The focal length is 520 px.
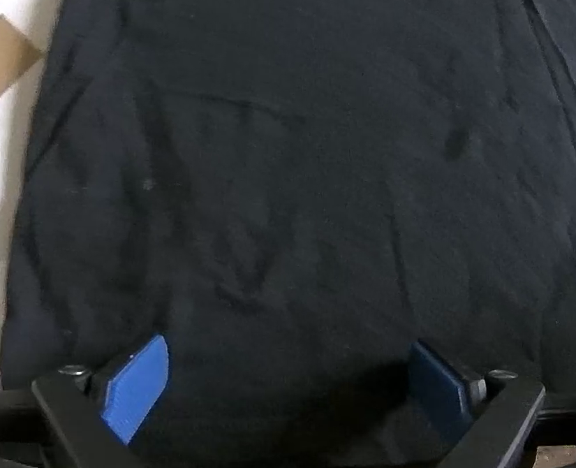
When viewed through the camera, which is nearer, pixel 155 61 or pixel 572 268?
pixel 572 268

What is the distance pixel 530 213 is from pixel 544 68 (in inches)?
2.88

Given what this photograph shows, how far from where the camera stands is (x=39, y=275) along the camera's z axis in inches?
6.67

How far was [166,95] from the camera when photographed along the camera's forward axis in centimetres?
19.6

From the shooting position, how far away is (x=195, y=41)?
8.07 inches

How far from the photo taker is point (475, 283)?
175mm

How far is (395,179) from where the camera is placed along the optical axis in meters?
0.187

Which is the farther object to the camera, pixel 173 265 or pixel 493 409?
pixel 173 265

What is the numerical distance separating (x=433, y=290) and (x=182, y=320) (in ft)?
0.280

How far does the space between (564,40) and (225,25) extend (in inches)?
6.26

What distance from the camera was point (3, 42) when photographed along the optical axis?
0.207 m

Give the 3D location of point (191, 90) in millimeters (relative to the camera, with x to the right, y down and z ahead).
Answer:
(-38, -56, 197)

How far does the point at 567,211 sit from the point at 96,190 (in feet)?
0.591

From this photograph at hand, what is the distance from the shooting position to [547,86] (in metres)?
0.203

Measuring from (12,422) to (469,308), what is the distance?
0.475ft

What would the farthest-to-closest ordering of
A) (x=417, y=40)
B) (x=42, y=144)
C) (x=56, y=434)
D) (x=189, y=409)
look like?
(x=417, y=40) → (x=42, y=144) → (x=189, y=409) → (x=56, y=434)

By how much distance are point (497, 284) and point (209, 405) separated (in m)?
0.107

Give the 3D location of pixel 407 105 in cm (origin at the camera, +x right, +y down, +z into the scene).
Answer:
(4.7, -5.0, 19.7)

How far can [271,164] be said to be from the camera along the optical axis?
188 millimetres

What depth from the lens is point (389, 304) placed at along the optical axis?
17.2 centimetres

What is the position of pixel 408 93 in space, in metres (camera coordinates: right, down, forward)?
(0.048, -0.055, 0.199)

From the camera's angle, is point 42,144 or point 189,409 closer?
point 189,409

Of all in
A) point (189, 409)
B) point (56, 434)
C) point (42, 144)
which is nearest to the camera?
point (56, 434)
